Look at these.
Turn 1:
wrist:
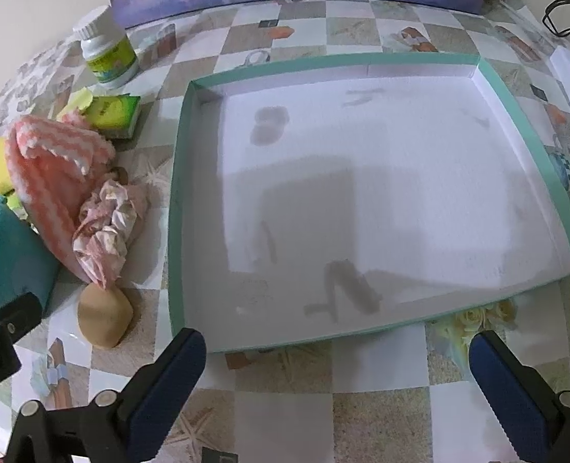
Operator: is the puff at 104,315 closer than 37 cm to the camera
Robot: yes
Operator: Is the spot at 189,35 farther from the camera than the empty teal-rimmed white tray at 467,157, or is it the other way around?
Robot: the spot at 189,35
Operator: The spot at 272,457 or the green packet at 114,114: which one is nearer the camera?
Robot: the spot at 272,457
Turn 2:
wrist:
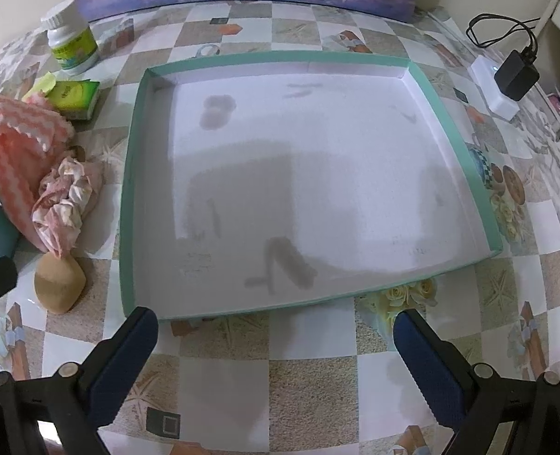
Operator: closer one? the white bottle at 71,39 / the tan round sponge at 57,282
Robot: the tan round sponge
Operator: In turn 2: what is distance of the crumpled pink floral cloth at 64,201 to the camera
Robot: roughly 18.0 cm
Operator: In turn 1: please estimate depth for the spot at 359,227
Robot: roughly 22.0 cm
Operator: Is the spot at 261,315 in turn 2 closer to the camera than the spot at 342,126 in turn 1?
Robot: yes
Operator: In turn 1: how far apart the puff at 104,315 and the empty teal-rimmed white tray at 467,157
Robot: roughly 31.7 cm
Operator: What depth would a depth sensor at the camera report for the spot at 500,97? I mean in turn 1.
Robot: roughly 23.7 cm
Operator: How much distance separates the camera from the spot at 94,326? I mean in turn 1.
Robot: roughly 20.3 cm
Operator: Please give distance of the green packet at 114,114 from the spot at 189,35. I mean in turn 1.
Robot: roughly 18.2 cm
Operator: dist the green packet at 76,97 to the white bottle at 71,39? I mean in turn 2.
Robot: roughly 10.5 cm
